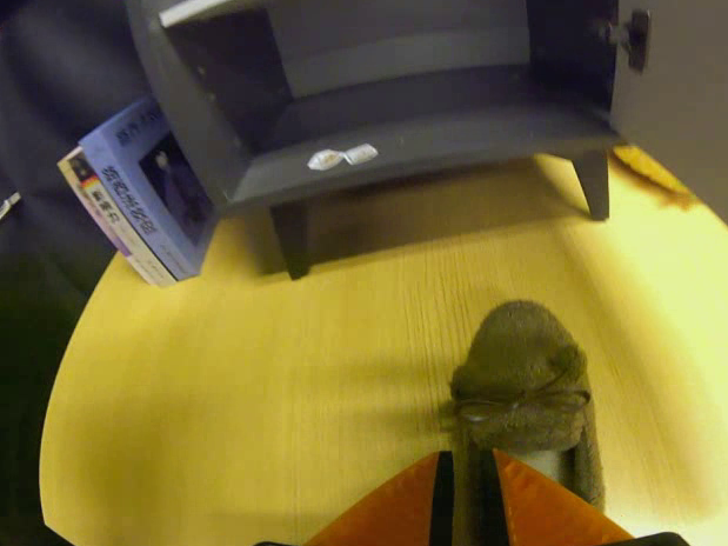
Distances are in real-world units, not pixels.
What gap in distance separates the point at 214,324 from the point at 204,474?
17.3 cm

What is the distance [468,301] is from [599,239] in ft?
0.510

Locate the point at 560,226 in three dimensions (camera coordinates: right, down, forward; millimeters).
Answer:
(195, -57, 350)

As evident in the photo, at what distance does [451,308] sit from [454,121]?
194 mm

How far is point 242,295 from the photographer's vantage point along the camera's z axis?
39.6 centimetres

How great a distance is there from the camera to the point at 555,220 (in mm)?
358

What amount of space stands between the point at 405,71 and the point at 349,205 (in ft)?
0.868

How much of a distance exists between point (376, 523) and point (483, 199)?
0.387 metres

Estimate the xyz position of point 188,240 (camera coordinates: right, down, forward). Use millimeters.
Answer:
(-225, -48, 453)

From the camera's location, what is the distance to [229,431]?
28.4 cm

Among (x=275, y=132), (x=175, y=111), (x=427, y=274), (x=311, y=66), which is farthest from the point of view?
(x=311, y=66)

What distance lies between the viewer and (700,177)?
6.39 inches

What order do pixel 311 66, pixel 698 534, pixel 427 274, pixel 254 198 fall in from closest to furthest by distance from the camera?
pixel 698 534, pixel 254 198, pixel 427 274, pixel 311 66

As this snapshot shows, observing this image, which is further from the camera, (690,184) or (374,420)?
(374,420)

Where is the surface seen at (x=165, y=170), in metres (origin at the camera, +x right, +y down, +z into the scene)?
(-0.249, -0.142, 0.410)

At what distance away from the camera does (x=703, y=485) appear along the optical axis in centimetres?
14.2

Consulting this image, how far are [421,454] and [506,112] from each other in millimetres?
344

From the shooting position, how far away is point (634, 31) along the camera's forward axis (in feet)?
0.547

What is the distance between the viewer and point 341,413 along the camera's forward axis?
27.3cm

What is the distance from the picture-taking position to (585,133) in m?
0.263

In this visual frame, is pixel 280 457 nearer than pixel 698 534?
No

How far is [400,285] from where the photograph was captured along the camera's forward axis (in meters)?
0.347

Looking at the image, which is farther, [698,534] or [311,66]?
[311,66]
